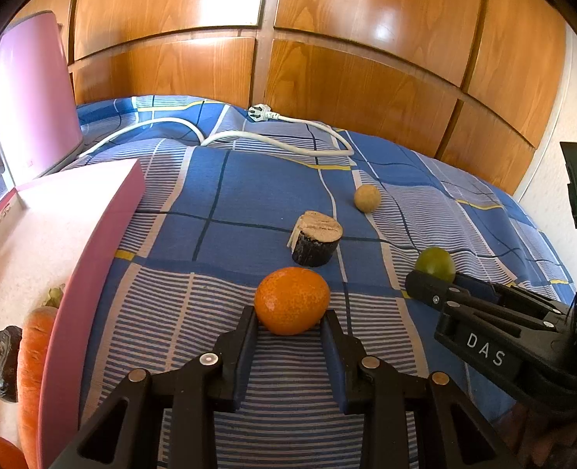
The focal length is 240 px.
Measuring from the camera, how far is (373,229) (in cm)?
19.3

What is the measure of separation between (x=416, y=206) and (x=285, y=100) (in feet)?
0.880

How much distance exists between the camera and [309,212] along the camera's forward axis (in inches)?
6.24

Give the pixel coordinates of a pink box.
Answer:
(79, 246)

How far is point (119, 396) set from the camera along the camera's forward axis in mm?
46

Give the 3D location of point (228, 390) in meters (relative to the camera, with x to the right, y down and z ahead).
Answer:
(-0.019, 0.048, 0.060)

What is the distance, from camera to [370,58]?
0.987 feet

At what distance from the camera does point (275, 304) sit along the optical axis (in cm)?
10.1

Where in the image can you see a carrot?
(31,375)

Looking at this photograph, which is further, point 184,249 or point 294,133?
point 294,133

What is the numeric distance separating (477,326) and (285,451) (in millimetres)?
92

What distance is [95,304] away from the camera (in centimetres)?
9.2

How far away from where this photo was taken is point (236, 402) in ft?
0.195

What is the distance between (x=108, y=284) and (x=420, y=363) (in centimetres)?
18.7

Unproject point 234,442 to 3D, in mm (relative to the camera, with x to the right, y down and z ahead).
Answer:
(-22, 84, 68)

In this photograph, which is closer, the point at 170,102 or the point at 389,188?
the point at 389,188

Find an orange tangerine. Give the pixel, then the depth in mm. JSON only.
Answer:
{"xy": [292, 300], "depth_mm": 102}

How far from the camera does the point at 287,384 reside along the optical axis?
93mm

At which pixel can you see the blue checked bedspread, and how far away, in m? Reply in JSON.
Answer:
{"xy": [250, 184], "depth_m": 0.198}

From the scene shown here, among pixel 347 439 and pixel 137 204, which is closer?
pixel 347 439
